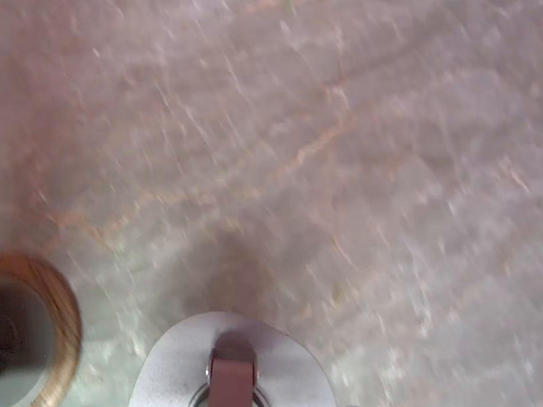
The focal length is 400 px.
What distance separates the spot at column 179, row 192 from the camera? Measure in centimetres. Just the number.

23.3

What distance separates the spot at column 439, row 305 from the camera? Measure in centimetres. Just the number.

24.9

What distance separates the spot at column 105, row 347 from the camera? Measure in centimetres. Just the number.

21.0

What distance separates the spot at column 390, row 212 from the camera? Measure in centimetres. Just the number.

25.4

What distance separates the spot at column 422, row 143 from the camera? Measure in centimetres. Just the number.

26.5

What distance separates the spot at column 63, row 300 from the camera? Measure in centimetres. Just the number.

20.9

